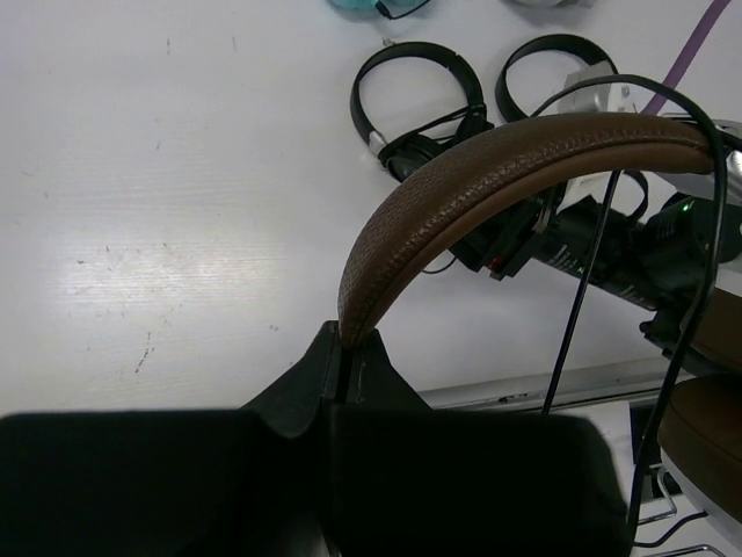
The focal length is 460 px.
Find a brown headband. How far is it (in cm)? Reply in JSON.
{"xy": [518, 159], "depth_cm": 10.4}
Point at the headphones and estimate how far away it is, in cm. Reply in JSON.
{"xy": [413, 150], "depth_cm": 44.7}
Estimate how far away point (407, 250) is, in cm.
10.9
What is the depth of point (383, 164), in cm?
47.7
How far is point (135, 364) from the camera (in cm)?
43.0
